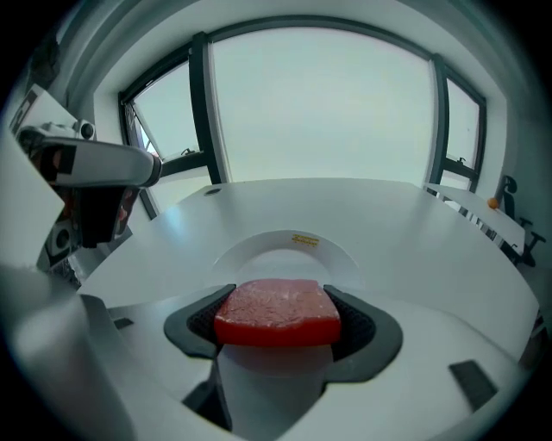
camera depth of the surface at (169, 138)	0.748 meters
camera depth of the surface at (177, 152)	0.794 meters
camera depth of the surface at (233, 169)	0.751 meters
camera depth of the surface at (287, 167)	0.674 meters
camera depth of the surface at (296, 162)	0.645 meters
